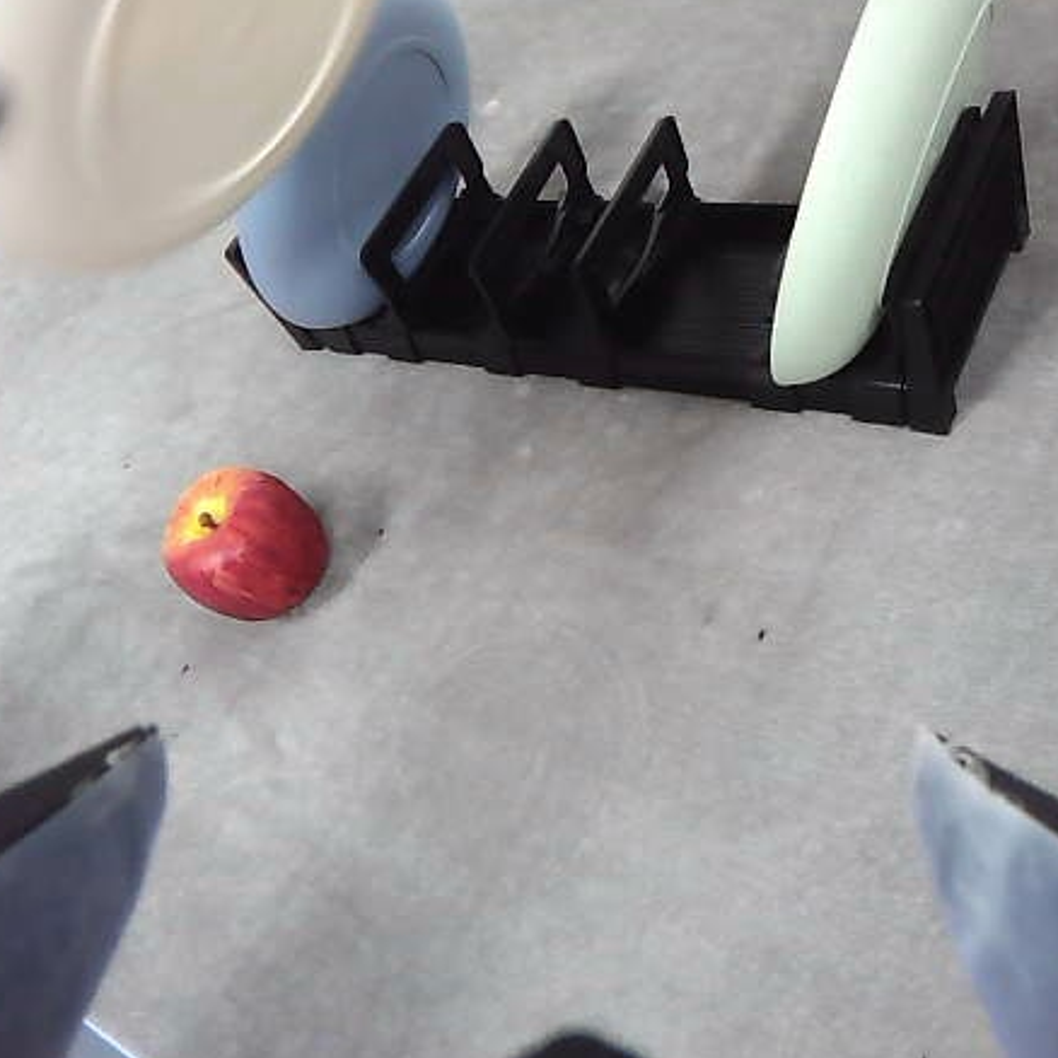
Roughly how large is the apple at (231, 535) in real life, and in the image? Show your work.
Real size ≈ 7.7 cm
Endpoints: (182, 495), (308, 596)
Size in pixels = sqrt((308 - 182)^2 + (596 - 495)^2) = 161 px
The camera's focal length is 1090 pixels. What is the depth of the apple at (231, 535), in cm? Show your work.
Distance from the camera = focal length * real size / size in pixels = 1090 * 7.7 / 161 = 52.1 cm
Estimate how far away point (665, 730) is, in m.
0.430
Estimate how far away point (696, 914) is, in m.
0.387
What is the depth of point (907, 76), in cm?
32.9
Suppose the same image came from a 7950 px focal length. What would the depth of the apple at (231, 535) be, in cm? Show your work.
Distance from the camera = focal length * real size / size in pixels = 7950 * 7.7 / 161 = 380.2 cm
